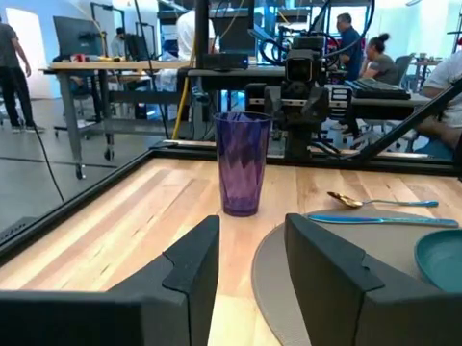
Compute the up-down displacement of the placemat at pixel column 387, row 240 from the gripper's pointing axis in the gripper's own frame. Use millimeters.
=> 183 millimeters down.
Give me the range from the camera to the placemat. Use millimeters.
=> About 444 millimeters.
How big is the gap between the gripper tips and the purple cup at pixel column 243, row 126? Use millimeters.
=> About 351 millimeters.
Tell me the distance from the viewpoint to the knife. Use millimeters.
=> About 497 millimeters.
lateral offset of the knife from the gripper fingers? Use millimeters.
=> 178 millimeters right.
